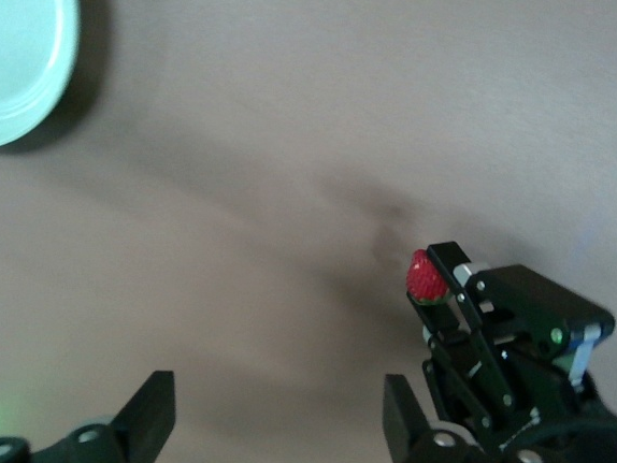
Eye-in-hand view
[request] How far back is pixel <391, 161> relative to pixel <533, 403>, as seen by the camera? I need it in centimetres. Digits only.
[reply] 11.0
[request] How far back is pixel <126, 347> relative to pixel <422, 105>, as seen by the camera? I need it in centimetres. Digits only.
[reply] 9.2
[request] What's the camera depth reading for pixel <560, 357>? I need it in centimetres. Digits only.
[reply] 17.3
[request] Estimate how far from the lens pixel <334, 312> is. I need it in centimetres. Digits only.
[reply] 33.9
